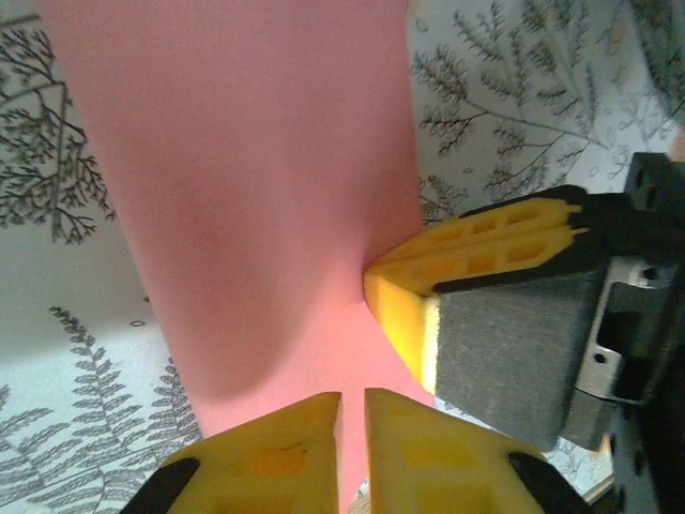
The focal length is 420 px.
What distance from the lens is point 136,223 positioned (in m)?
0.099

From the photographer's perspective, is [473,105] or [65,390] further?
[473,105]

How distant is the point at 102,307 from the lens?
101 millimetres

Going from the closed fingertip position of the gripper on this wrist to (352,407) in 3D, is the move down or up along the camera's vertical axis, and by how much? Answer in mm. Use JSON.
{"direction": "down", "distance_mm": 22}

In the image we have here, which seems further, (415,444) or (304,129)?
(304,129)

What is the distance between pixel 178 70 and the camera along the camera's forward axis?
0.307 ft

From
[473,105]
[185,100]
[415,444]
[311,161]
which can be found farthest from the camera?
[473,105]

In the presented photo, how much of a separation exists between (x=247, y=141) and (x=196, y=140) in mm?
13

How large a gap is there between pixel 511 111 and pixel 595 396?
100 mm

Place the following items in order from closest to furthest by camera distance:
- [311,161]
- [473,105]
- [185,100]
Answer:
[185,100] → [311,161] → [473,105]

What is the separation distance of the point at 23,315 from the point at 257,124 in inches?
2.75

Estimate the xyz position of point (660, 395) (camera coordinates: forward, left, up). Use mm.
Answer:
(96, -73, -32)

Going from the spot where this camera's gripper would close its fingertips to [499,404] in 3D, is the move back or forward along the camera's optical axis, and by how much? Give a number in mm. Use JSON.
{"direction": "forward", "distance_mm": 19}

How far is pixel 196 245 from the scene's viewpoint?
10.8cm

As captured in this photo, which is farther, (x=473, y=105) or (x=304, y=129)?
(x=473, y=105)

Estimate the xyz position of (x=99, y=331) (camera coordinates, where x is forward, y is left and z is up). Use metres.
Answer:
(0.102, 0.061, -0.018)

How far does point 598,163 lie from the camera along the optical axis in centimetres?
19.1

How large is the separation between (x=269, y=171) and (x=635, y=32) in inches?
6.79

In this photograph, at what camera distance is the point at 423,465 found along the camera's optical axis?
0.212ft

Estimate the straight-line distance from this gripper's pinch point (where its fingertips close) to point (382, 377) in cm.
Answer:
6.8

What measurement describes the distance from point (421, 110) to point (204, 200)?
72mm

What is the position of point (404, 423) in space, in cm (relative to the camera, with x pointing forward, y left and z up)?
(7.5, -1.0, -3.0)

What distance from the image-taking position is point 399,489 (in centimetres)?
6.1

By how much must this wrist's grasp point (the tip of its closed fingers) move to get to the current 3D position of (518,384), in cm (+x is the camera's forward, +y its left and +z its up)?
(1.3, -4.3, 0.2)

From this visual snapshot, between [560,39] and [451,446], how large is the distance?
15.3 cm

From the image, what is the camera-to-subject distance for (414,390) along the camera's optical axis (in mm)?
172

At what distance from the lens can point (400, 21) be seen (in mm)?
118
